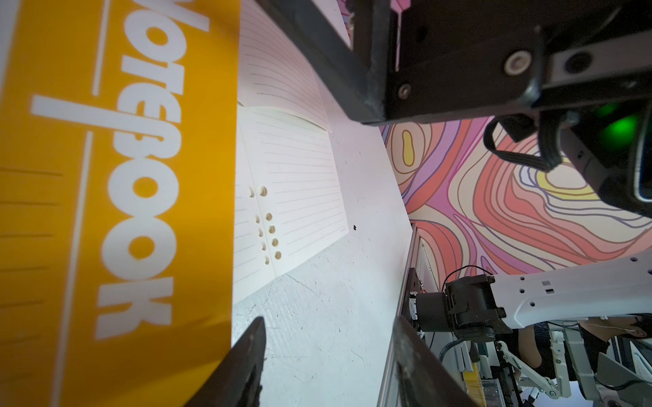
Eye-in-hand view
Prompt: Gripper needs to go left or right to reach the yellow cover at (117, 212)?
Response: left

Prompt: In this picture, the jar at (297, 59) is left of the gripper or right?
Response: This image doesn't seem to have a jar in it.

